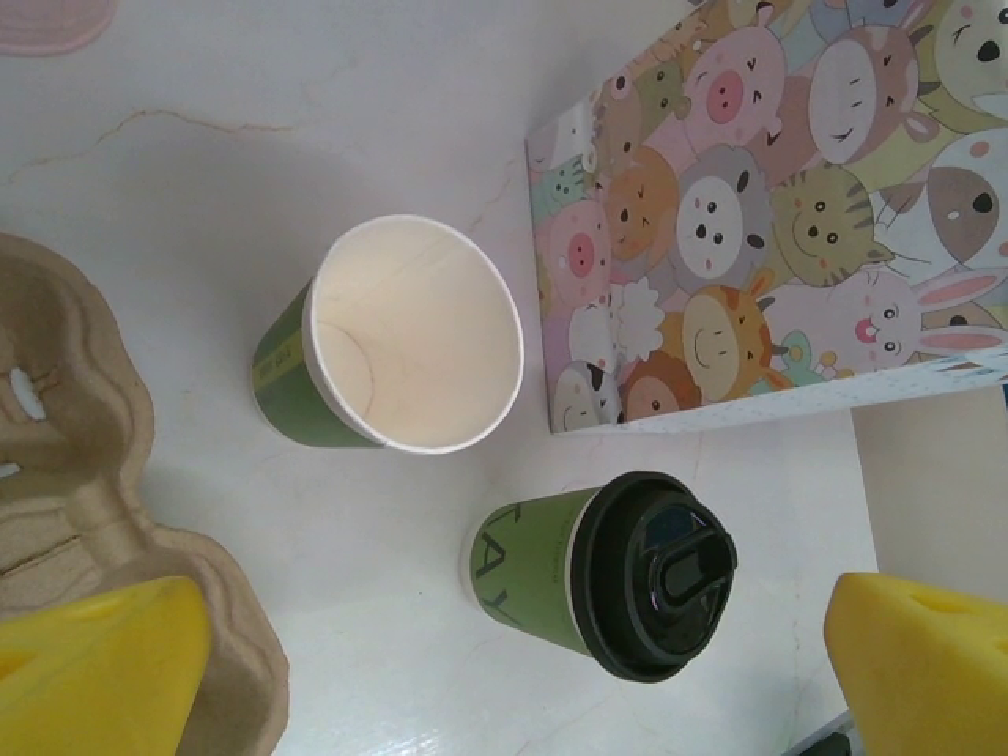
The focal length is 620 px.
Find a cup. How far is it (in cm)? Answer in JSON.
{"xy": [615, 574], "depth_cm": 24.7}
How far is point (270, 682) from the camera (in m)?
0.23
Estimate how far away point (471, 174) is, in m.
0.40
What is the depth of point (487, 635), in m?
0.34
